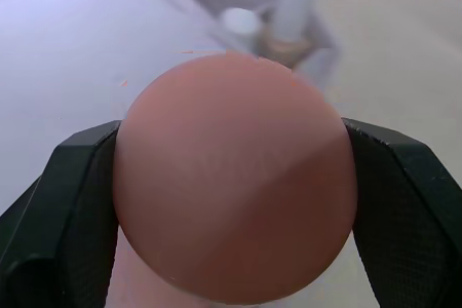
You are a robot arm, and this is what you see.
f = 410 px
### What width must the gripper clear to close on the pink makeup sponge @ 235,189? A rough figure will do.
5 cm

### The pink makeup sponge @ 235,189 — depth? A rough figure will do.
8 cm

